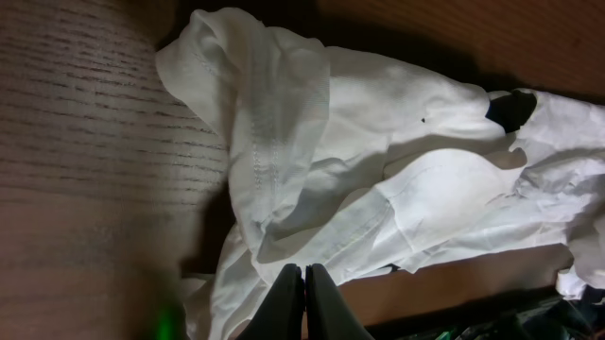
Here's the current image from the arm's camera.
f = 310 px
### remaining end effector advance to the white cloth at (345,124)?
63 mm.

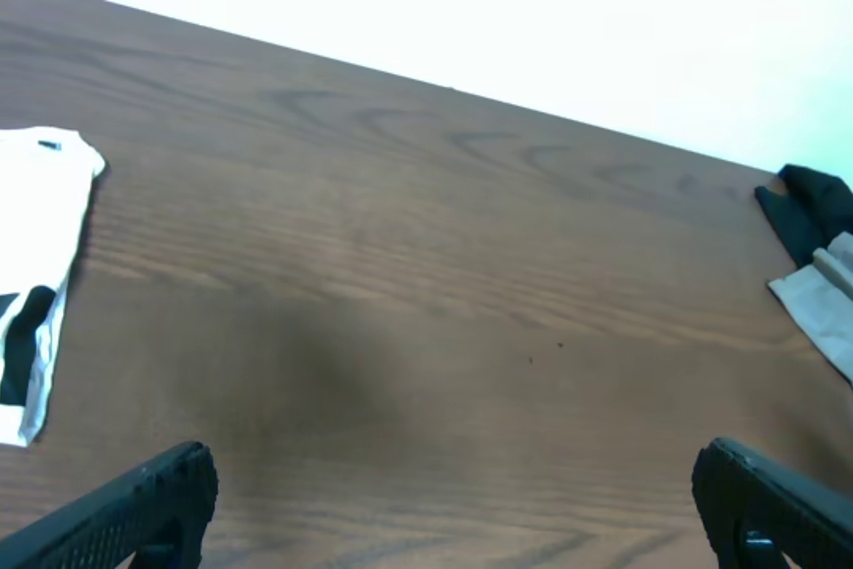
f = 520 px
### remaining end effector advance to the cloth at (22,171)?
294 mm.

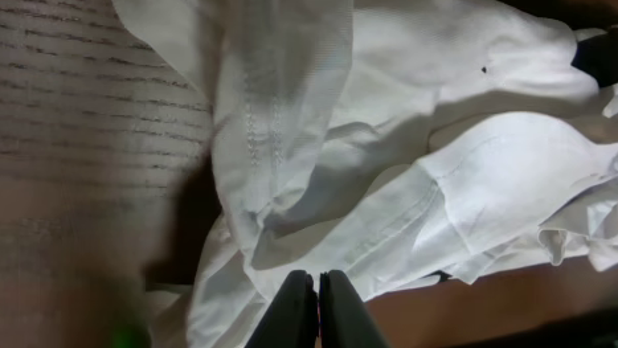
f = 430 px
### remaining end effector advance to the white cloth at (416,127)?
74 mm.

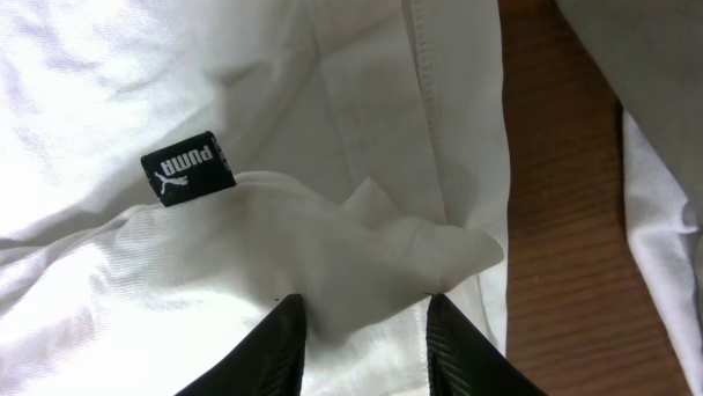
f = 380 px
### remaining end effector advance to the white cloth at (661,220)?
27 mm.

